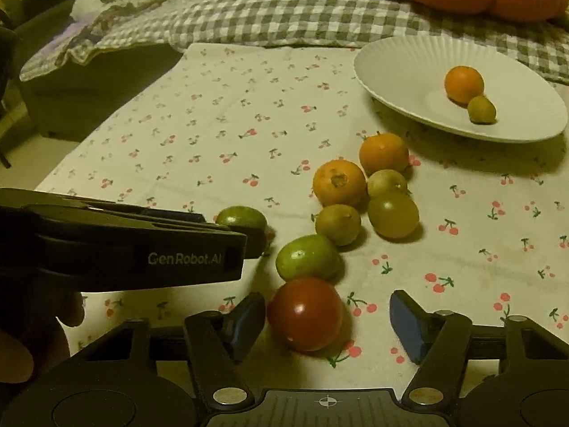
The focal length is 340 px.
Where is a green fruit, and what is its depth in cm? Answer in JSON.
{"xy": [309, 256], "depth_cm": 17.7}
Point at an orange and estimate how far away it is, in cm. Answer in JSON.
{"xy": [339, 181], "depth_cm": 21.1}
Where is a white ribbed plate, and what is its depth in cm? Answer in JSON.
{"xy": [404, 70], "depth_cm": 32.4}
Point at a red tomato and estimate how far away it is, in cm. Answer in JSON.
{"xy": [304, 311], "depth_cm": 14.3}
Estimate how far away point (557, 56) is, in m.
0.34
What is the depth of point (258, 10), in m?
0.45
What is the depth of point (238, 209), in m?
0.20
